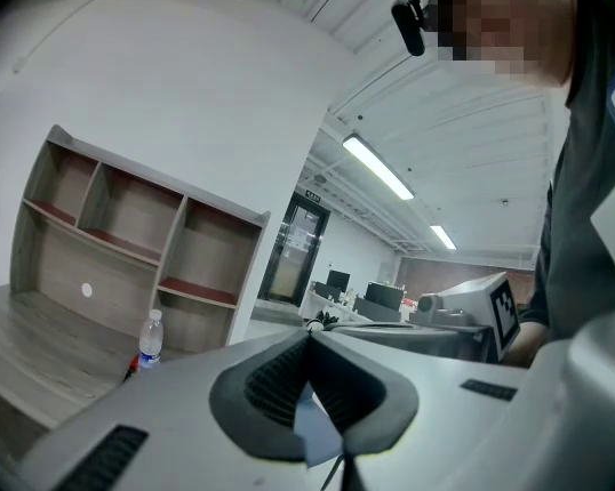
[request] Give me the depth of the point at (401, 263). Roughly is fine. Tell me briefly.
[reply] 5167 mm or so.
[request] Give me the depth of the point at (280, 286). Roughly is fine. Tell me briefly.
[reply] 3566 mm or so.
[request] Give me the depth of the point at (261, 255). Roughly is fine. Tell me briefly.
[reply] 661 mm or so.
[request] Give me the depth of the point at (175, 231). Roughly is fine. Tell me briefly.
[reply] 417 mm or so.
